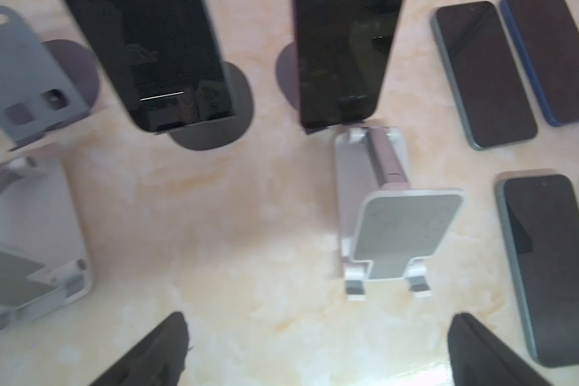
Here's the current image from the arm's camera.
Before approaching the grey stand located at (208, 135), the arm must first move 0.095 meters left and 0.003 meters up.
Aligning the TCP with the white phone stand located at (395, 221) requires a shift to the right.
Measured from the fingertips, the taller phone located at (558, 293) is 0.254 meters away.
